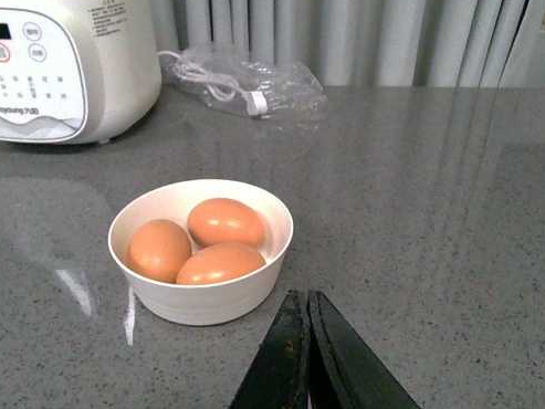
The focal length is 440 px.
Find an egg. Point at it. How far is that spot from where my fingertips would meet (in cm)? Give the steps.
Where the fingertips would meet: pixel (293, 303), depth ≈ 10.0 cm
Egg: pixel (221, 262), depth ≈ 25.8 cm
Forward = object depth - fingertip depth = 25.8 - 10.0 = 15.8 cm
Right of the fingertips ≈ -2.9 cm
Down from the fingertips ≈ 1.1 cm
Distance = √(forward² + right² + down²) = √(15.8² + (-2.9)² + 1.1²) = 16.1 cm
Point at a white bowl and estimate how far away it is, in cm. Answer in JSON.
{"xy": [207, 304], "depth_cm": 25.0}
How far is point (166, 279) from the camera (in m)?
0.268
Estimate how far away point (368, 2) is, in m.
0.649
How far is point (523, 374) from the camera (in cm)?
24.1
